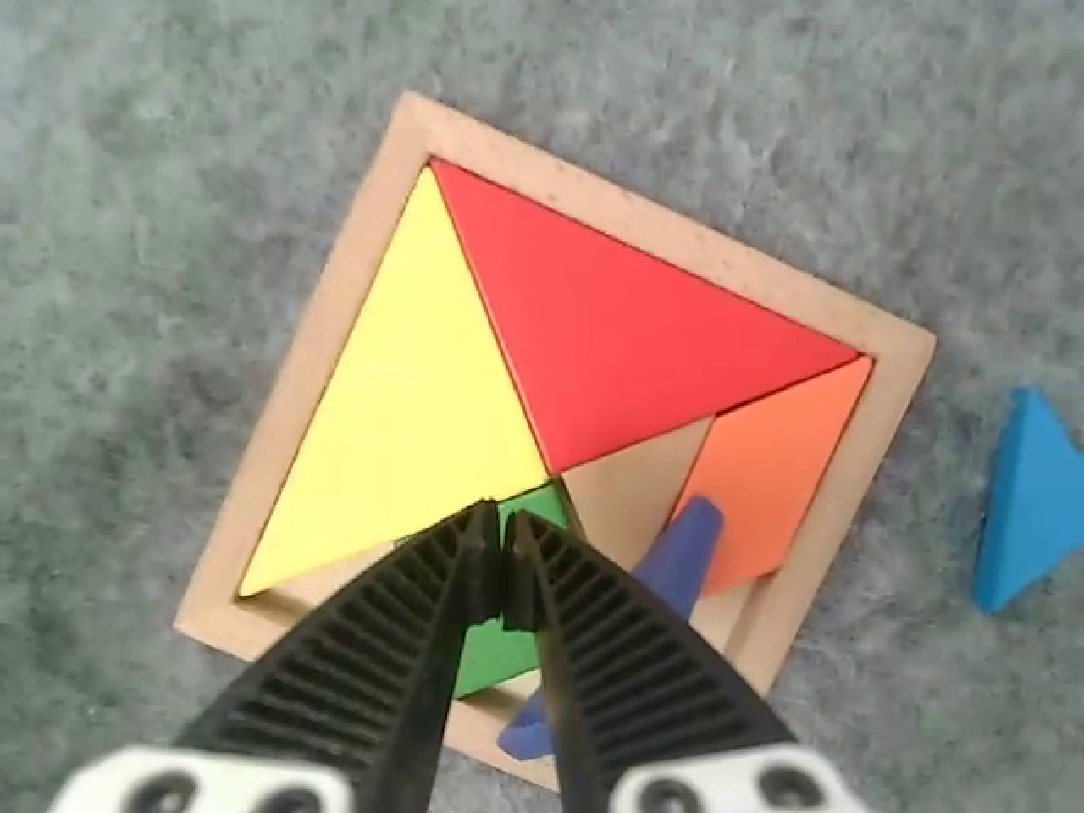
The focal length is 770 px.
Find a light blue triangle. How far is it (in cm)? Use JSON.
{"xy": [1025, 500], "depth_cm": 16.3}
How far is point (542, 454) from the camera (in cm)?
16.0
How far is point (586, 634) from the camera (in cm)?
9.8
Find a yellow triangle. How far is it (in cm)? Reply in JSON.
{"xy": [407, 424], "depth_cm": 16.0}
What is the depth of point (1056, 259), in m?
0.170
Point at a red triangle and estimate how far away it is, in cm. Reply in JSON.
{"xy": [627, 339], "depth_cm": 15.9}
